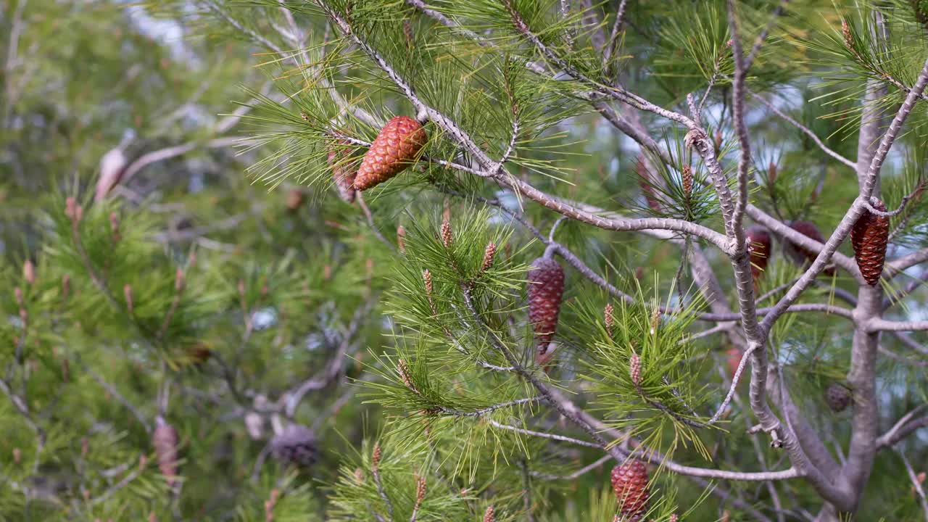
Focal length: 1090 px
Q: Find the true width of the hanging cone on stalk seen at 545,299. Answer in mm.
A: 28 mm
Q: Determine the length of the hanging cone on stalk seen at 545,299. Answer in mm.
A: 88 mm
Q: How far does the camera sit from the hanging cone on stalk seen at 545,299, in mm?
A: 936 mm
